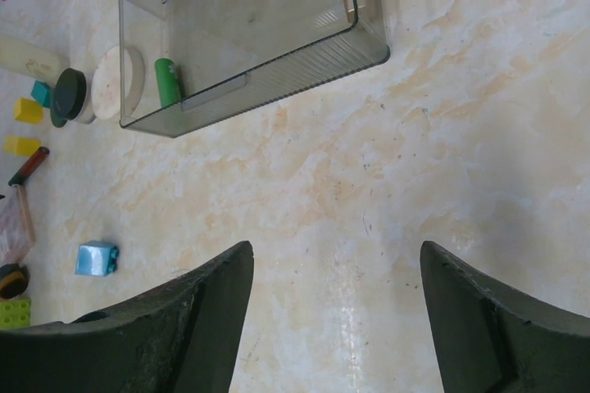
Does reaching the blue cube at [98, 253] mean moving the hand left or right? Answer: Left
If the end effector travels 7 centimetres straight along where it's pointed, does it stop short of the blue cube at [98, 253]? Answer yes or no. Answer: Yes
